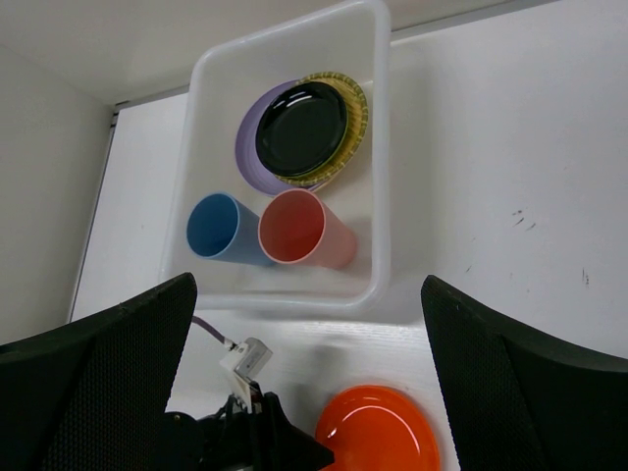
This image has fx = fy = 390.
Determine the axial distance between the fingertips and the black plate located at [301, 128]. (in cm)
39.4 cm
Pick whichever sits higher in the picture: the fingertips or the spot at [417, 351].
the fingertips
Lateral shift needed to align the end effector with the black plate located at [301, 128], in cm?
left 2.7 cm
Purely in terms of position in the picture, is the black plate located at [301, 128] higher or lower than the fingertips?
higher
